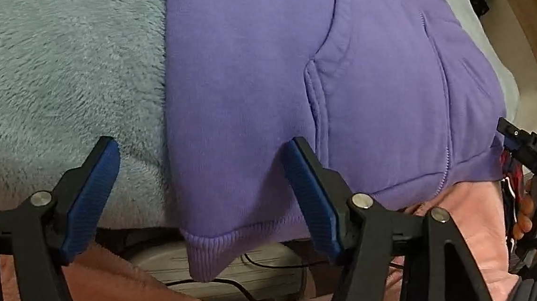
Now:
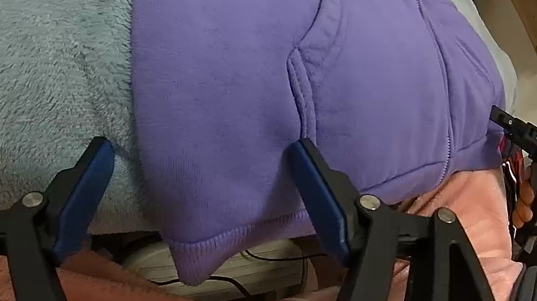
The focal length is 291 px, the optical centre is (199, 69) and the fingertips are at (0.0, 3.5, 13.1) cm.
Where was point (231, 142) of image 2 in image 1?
[254, 142]
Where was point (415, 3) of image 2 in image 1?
[420, 21]
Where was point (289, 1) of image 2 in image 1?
[305, 16]
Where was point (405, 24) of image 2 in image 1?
[410, 41]
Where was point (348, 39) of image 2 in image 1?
[357, 53]
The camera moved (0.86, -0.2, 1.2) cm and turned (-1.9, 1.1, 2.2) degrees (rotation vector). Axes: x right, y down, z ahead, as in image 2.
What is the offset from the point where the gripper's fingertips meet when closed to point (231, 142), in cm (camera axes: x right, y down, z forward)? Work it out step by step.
Same point in image 1: (254, 142)
Lens distortion: too large to triangulate
Depth ≈ 10.4 cm
Right of the camera = (x − centre x) × depth / focal length = (231 − 199) × 10.4 / 291 = 1.1 cm
Down from the camera = (y − centre y) × depth / focal length = (142 − 69) × 10.4 / 291 = 2.6 cm
Offset = (right, down, depth) − fingertips = (1.1, 2.6, 10.4) − (0.0, 3.5, 13.1) = (1.1, -0.9, -2.7) cm
Between the fingers? maybe
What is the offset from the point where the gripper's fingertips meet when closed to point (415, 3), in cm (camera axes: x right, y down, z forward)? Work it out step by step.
Same point in image 1: (420, 21)
Lens distortion: too large to triangulate
Depth ≈ 19.9 cm
Right of the camera ≈ 18.9 cm
Down from the camera ≈ -5.8 cm
Offset = (right, down, depth) − fingertips = (18.9, -5.8, 19.9) − (0.0, 3.5, 13.1) = (18.9, -9.3, 6.8) cm
Between the fingers? no
